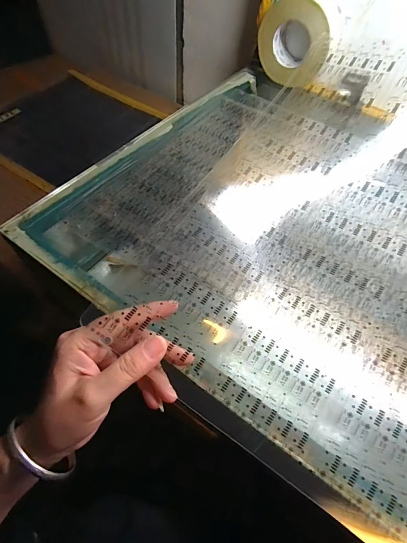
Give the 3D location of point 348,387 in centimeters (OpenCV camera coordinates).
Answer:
(10.7, 8.6, 21.7)

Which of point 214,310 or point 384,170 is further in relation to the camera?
point 384,170

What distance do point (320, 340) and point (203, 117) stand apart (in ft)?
1.529

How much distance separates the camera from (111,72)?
43.21 inches

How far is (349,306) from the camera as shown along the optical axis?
0.239 meters

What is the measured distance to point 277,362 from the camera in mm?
227

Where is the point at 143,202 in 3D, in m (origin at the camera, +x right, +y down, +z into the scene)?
(-0.083, -0.096, 0.412)

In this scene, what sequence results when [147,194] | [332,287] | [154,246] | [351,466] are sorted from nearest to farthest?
1. [351,466]
2. [332,287]
3. [154,246]
4. [147,194]

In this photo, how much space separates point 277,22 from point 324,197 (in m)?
0.505

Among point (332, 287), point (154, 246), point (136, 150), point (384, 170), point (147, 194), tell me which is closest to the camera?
point (332, 287)

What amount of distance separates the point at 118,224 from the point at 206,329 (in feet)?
0.724

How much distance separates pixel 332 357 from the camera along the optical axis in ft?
0.744

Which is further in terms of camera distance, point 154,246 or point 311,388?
point 154,246

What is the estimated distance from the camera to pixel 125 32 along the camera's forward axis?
0.937m

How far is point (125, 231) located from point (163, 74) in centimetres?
88.1

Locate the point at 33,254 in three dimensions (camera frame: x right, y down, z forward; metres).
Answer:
(-0.206, -0.021, 0.361)

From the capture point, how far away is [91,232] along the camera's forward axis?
0.374 metres

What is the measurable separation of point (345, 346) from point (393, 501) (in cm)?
10.0

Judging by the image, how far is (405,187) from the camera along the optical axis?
0.262 m

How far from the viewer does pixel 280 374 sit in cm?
22.4

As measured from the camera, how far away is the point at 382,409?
21.1cm

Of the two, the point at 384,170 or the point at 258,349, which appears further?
the point at 384,170

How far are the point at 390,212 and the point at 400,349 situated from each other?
0.389ft
